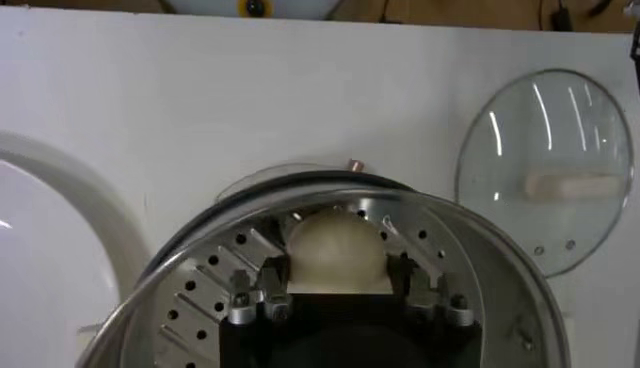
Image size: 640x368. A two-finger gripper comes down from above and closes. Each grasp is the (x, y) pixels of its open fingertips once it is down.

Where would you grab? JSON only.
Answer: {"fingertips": [[566, 203], [567, 164]]}

